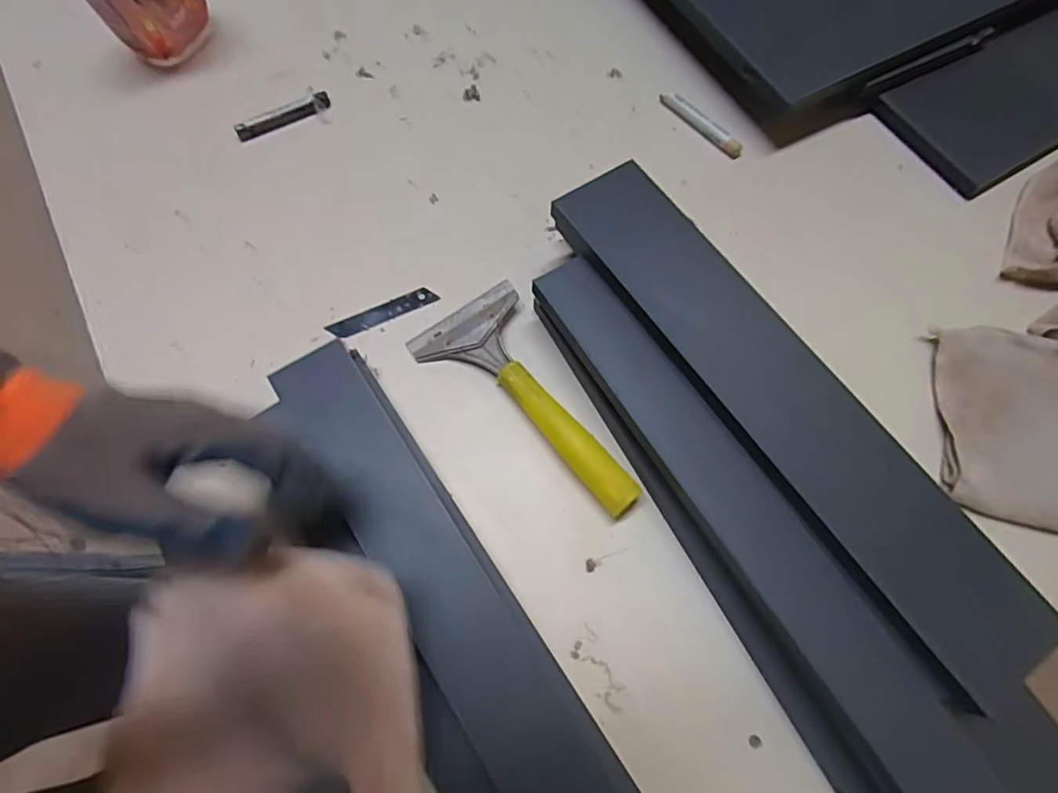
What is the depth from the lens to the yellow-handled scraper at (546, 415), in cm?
43.5
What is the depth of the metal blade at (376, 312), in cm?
48.1
